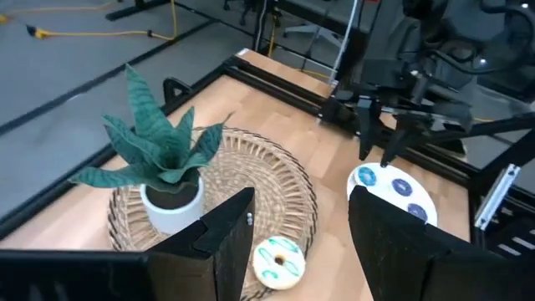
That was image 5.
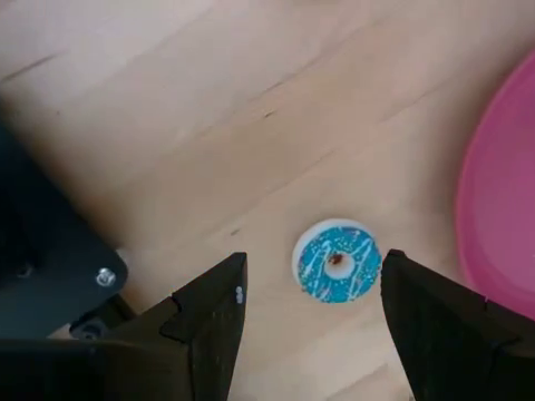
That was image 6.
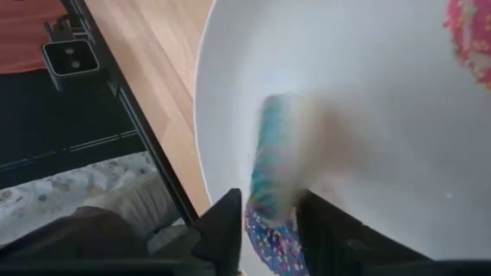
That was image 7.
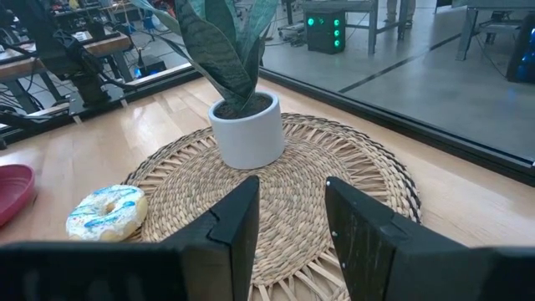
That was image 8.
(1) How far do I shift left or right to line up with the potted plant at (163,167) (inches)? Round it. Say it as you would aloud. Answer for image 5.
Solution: Six inches left
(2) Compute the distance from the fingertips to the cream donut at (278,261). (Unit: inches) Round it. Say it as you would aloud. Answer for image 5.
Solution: Fourteen inches
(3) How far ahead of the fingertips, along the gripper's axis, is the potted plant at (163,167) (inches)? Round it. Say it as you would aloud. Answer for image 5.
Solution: Nine inches
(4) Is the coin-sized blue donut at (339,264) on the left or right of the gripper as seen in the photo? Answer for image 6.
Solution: Right
